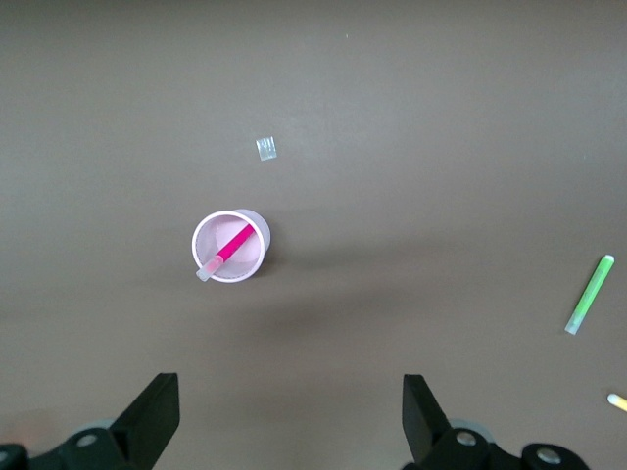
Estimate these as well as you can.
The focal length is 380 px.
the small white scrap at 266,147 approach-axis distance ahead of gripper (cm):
39.3
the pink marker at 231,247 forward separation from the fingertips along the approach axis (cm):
32.9
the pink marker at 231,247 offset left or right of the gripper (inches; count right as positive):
-3.9
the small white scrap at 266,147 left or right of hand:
left
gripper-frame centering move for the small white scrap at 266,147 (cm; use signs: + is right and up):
-6.1, 16.0
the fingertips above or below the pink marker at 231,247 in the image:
below
